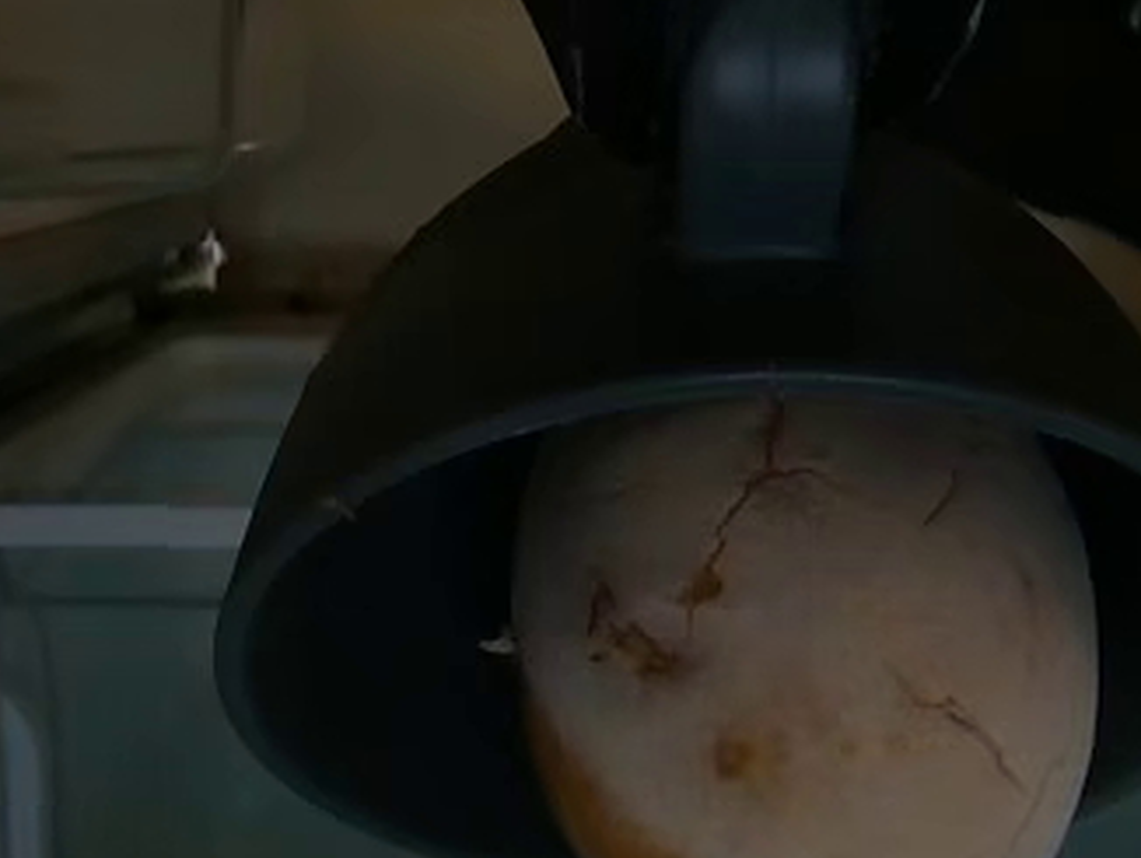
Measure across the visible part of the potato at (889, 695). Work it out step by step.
Actual size ≈ 4.3 cm
Edges: (526, 695), (1093, 695)
Apparent size = 1093 - 526 = 567 px
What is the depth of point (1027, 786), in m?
0.10
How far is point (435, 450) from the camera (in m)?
0.09
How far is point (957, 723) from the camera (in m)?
0.10
